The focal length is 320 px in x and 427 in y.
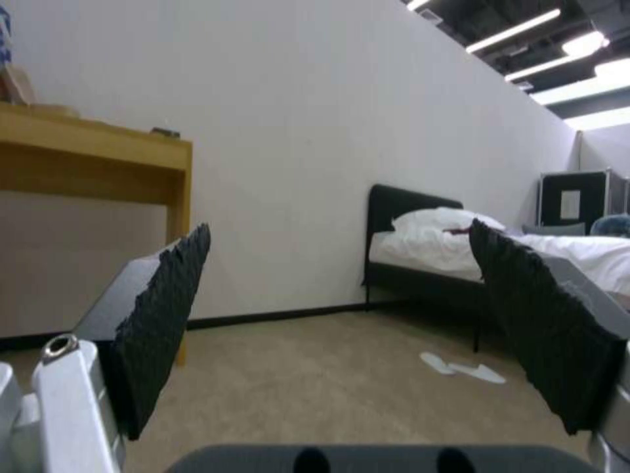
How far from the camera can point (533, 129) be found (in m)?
4.319

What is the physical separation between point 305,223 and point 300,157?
35.9cm

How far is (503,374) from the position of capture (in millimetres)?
1613

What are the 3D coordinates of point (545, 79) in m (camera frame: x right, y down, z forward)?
(5.054, -2.637, 7.055)

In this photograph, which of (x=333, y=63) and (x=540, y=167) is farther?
(x=540, y=167)

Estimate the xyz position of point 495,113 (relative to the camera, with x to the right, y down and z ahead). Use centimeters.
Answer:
(209.5, -109.6, 374.5)

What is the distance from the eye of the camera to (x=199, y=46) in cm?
188.4

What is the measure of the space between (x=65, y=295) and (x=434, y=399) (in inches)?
70.16

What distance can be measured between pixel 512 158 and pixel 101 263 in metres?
4.388

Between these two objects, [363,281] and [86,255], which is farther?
[363,281]

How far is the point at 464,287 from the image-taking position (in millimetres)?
2025

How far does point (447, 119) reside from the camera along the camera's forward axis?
3234mm

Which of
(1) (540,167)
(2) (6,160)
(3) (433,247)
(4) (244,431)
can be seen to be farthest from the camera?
(1) (540,167)

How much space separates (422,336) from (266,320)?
104.5cm

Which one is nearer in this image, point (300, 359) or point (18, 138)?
point (18, 138)

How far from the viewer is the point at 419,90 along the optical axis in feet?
9.803

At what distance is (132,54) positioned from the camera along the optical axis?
1.697 metres

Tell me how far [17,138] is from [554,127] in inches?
231.18

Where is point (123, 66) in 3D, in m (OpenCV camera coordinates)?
(-1.023, -0.683, 1.677)

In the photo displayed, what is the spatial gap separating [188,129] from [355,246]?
55.77 inches

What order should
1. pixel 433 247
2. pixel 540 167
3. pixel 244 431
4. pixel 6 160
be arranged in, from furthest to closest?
pixel 540 167
pixel 433 247
pixel 6 160
pixel 244 431

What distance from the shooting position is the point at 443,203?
319.0 cm

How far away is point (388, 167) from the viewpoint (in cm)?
280.9
